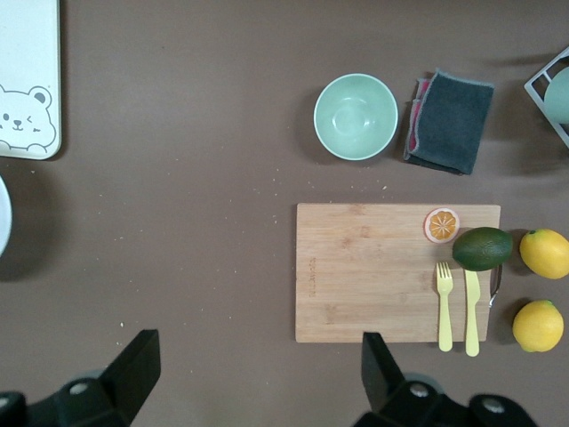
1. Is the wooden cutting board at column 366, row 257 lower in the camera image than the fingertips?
No.
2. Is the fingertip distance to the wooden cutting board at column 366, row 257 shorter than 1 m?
Yes.
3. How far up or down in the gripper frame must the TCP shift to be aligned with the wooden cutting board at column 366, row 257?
Down 0.055 m.
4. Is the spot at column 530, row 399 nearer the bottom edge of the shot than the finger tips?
Yes.
